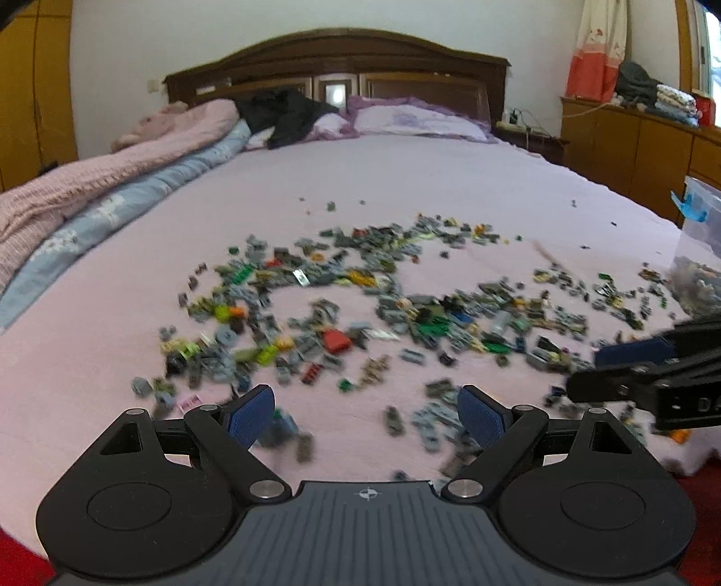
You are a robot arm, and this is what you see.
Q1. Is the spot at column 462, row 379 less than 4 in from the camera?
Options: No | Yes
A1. No

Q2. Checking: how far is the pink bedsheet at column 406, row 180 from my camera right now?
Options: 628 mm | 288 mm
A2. 628 mm

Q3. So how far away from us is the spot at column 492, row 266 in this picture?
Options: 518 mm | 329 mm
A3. 329 mm

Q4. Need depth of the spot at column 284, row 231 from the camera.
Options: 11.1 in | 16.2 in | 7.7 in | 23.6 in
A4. 16.2 in

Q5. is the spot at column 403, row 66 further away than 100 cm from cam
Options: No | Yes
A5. Yes

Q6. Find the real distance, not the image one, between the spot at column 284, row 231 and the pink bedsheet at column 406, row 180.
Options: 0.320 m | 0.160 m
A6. 0.320 m

